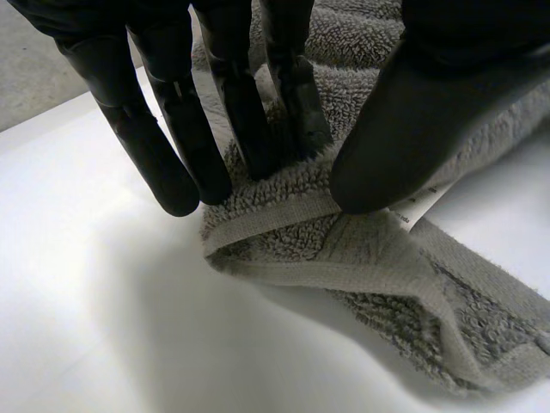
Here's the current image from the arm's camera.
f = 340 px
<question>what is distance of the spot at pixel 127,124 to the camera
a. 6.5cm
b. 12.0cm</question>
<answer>b.</answer>
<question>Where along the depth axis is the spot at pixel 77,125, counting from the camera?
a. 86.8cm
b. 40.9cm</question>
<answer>b.</answer>
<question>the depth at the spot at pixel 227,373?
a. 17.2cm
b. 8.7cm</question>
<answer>a.</answer>
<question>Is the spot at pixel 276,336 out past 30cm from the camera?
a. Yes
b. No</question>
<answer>b.</answer>
